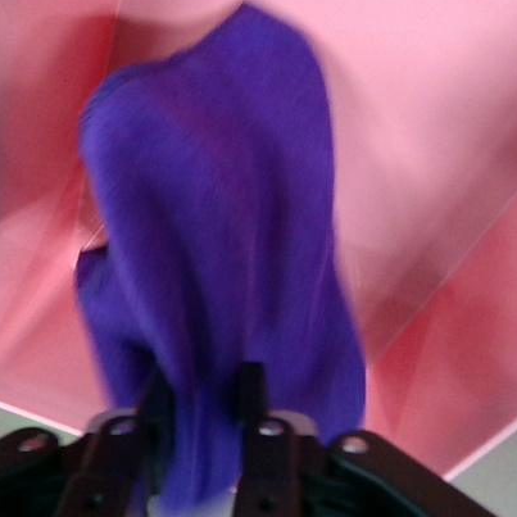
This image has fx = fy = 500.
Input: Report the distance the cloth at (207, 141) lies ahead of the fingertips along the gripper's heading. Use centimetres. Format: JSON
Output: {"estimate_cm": 0.6}
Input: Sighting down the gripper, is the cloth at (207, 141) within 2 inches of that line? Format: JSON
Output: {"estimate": false}
